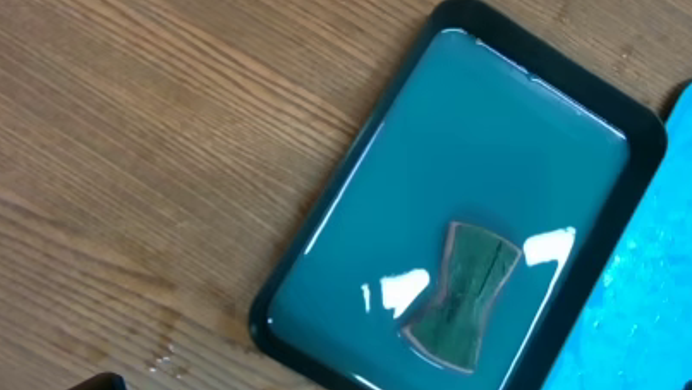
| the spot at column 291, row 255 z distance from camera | 377mm. |
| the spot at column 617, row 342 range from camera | 383mm. |
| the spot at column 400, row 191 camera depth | 392mm. |
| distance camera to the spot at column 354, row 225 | 388mm. |
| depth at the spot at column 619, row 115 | 385mm. |
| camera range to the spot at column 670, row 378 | 381mm. |
